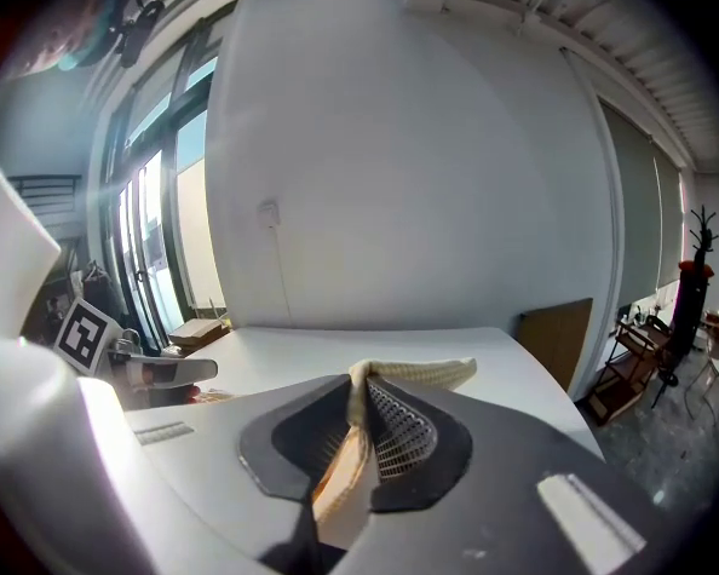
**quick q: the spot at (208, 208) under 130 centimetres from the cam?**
Yes

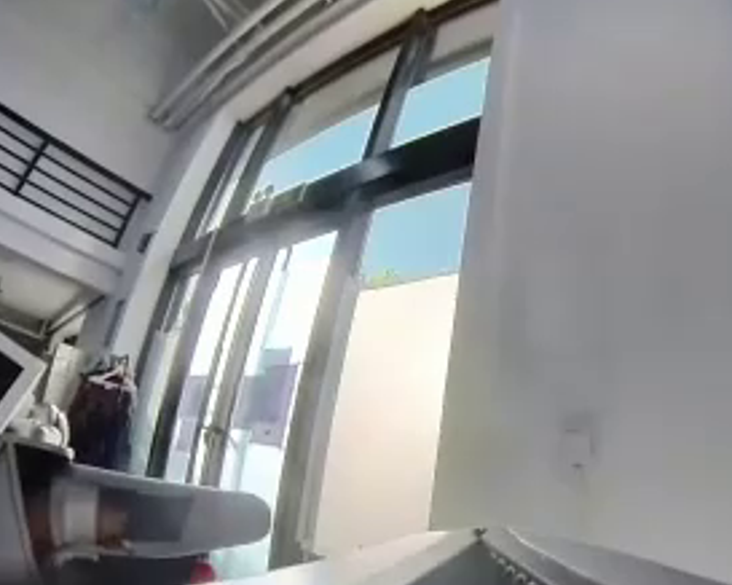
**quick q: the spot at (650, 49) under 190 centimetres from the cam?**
Yes

